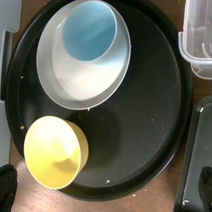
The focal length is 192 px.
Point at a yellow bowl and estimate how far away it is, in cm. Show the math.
Pixel: (55, 151)
Edges: (38, 183), (69, 121)
Size in pixels = sqrt((69 - 38)**2 + (183 - 121)**2) = 69 px
True size ~ 12.1 cm
Depth = focal length * true size / size in pixels = 192 * 12.1 / 69 = 33.7 cm
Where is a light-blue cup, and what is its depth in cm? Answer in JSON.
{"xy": [91, 29], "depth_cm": 27.2}
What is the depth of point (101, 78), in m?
0.330
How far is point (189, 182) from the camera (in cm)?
27.2
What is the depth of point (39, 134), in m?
0.348
